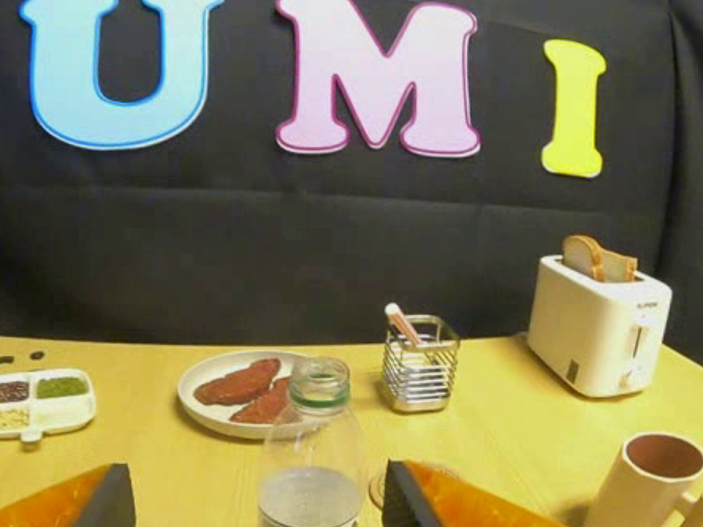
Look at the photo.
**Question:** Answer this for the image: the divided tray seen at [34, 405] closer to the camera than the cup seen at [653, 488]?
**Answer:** Nope.

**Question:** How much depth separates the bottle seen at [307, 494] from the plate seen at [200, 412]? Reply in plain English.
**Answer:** About 290 mm.

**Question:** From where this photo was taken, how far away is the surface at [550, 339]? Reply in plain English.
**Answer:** That's 714 mm.

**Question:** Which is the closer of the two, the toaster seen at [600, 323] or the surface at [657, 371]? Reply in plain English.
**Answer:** Should be the toaster seen at [600, 323].

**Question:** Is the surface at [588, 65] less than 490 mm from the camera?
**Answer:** Nope.

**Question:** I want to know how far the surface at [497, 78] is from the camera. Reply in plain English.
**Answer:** Approximately 859 mm.

